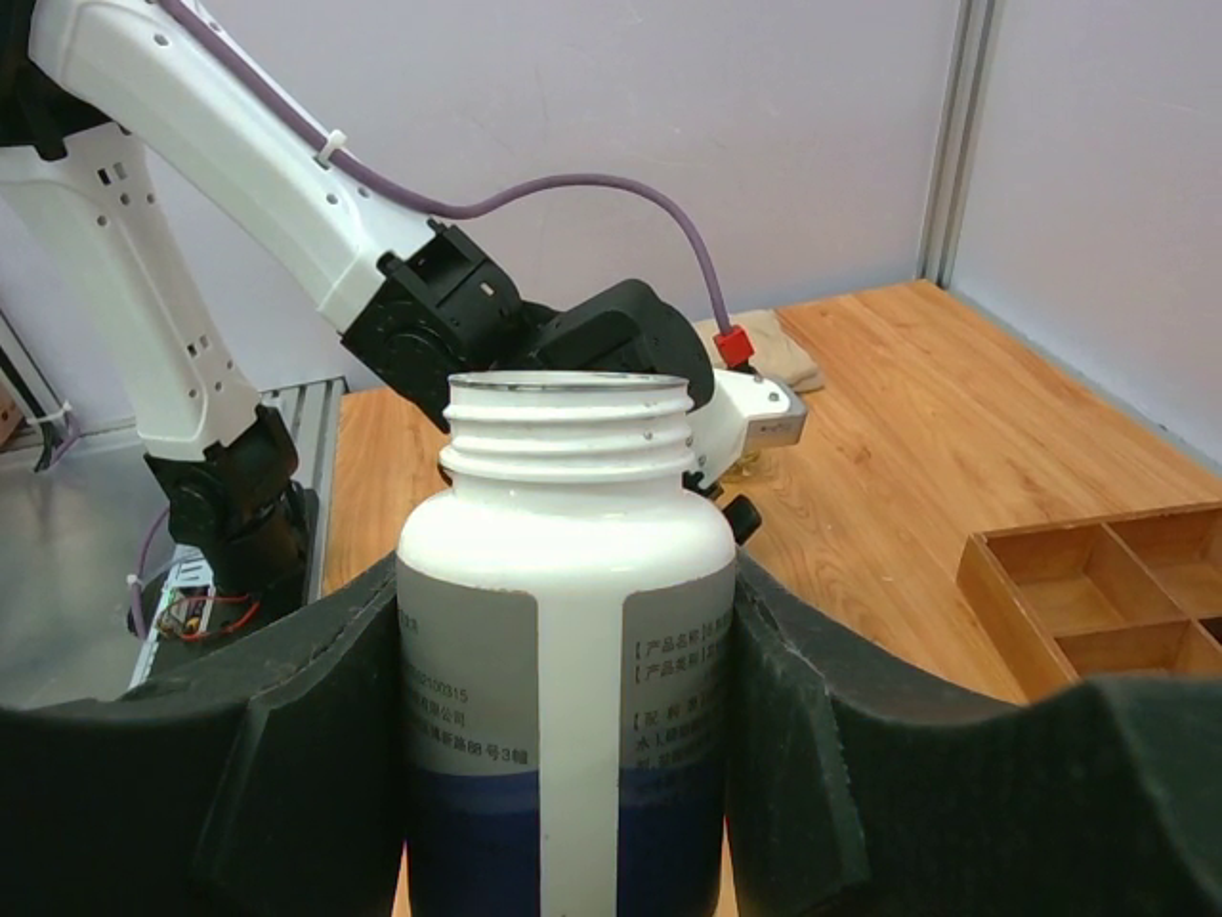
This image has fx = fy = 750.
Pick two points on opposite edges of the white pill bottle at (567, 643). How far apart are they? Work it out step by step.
True size ~ 4.4 cm
Edges: (403, 643), (726, 643)
Apparent size = 726 - 403 = 323 px
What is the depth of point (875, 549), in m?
0.556
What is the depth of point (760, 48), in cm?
73.9
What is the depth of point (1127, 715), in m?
0.033
